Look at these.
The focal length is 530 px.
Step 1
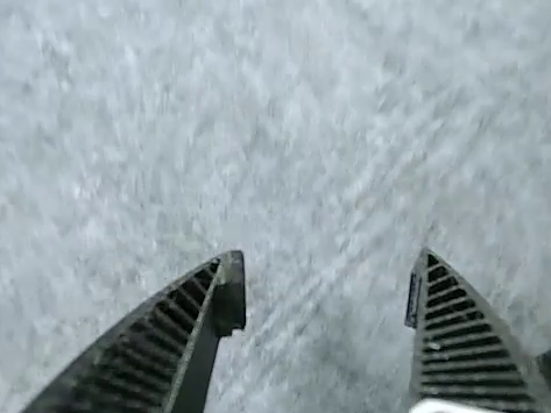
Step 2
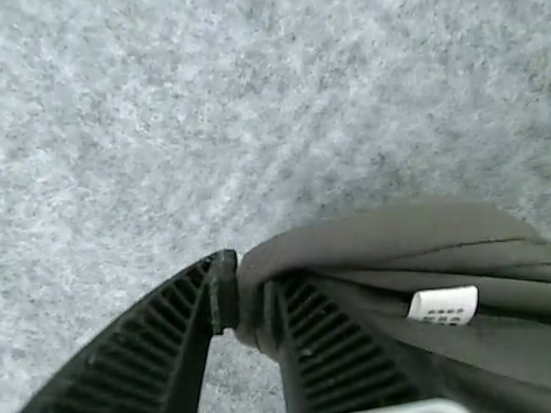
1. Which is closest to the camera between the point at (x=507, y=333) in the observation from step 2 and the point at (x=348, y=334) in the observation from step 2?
the point at (x=348, y=334) in the observation from step 2
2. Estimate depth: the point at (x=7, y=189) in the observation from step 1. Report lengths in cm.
around 19.3 centimetres
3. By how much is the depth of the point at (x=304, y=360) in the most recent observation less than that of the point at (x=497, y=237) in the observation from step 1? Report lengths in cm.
9.5 centimetres
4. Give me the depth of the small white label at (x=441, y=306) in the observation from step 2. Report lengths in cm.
around 14.3 centimetres
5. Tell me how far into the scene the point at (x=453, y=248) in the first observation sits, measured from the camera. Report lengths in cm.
around 18.8 centimetres
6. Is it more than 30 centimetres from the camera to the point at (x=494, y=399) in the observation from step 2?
no
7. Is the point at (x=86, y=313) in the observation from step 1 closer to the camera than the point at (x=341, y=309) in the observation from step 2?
no
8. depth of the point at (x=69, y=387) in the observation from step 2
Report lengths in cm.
around 8.5 centimetres
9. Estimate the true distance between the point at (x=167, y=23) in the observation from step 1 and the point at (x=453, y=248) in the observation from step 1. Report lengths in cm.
around 13.9 centimetres
